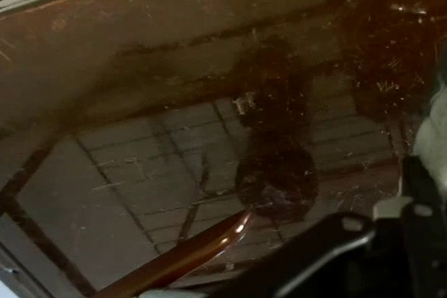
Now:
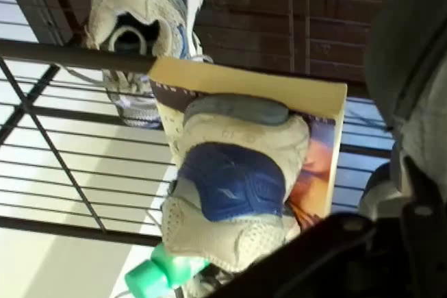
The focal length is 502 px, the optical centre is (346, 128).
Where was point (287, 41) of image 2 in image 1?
hidden
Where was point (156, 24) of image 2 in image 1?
out of view
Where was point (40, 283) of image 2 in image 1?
out of view
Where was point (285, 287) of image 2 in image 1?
on the gripper
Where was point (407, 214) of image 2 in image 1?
on the gripper
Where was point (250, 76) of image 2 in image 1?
out of view
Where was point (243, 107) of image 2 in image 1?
out of view
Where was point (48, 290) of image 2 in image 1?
out of view
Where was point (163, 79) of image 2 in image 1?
out of view
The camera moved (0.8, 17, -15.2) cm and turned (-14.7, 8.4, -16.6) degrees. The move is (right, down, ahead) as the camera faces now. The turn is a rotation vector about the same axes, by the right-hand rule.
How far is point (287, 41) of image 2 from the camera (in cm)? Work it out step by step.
Same point in image 1: hidden, so can't triangulate
Estimated depth ~ 76.6 cm
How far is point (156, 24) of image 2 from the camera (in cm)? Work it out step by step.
Same point in image 1: out of view, so can't triangulate
Estimated depth ~ 45.8 cm
